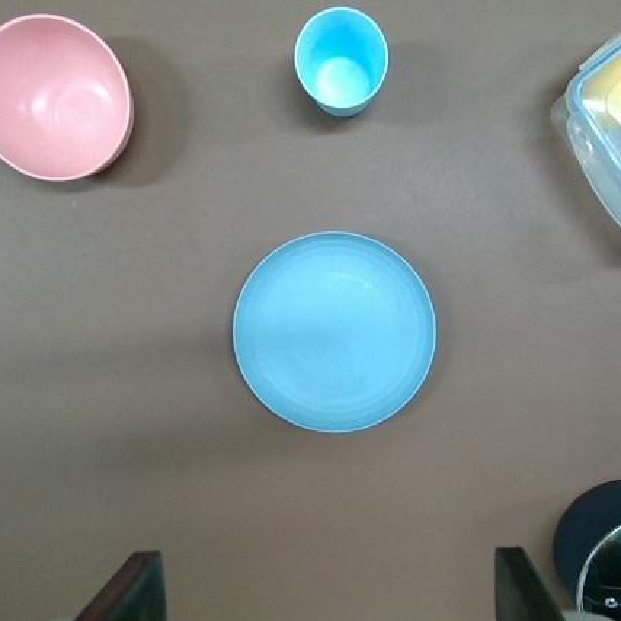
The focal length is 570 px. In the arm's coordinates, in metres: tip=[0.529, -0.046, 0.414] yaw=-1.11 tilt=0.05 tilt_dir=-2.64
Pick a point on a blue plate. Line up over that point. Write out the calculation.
Blue plate: at (333, 323)
Going straight down, the gripper lands at: (352, 342)
Offset right in the image: about -0.019 m
Offset up in the image: about 0.020 m
Image right, in the arm's axes = (cos(yaw), sin(yaw)) = (cos(-1.11), sin(-1.11)) = (0.445, -0.896)
Image up, in the arm's axes = (-sin(yaw), cos(yaw)) = (0.896, 0.445)
Move = offset right * image right + offset up * image up = -0.019 * (0.445, -0.896) + 0.020 * (0.896, 0.445) = (0.009, 0.026) m
Goal = tip + move = (0.529, -0.046) + (0.009, 0.026) = (0.538, -0.020) m
Distance to move = sqrt(0.009^2 + 0.026^2) = 0.028 m
Already lined up (within 0.02 m)? 0.028 >= 0.02, so no
